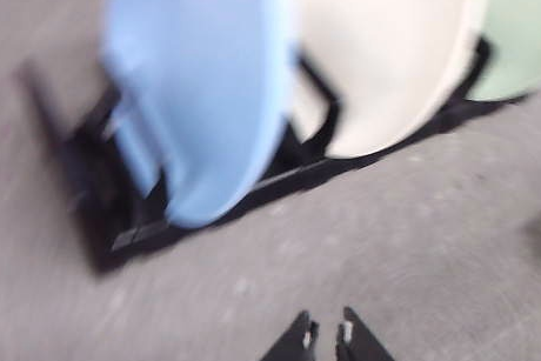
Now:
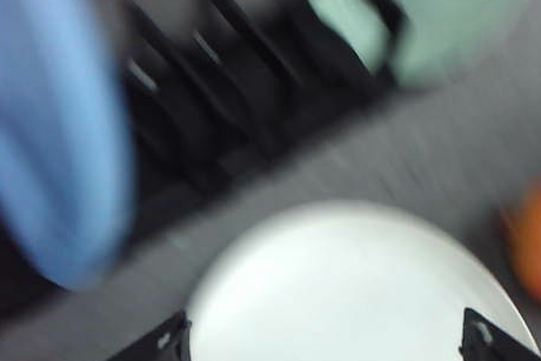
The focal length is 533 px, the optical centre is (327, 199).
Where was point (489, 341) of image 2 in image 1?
on the gripper
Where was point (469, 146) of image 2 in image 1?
[532, 159]
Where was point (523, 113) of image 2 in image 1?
out of view
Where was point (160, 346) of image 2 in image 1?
on the gripper
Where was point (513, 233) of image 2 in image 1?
out of view
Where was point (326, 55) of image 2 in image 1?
hidden
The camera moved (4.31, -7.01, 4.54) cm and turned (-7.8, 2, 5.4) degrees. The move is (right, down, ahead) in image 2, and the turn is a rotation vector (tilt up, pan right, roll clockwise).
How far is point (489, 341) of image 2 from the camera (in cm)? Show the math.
In image 1: it moves with the camera, so can't triangulate
Estimated depth ≈ 11.0 cm
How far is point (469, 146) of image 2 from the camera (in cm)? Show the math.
In image 1: (532, 159)
Lens distortion: small
Without the rotation = (532, 159) rotated by (7.8, -2, -5.4) degrees = (507, 67)
Parallax in y = 67 - 146 = -79 px
Pixels from centre = 67 - 199 = -132 px
Depth = (focal length · move down - pixels from centre · move ahead) / parallax = (533 · (-7.01) - (-132) · 4.54) / (-79) = (-3736.33 - (-599.28)) / (-79) = -3137.05 / (-79) = 39.7 cm
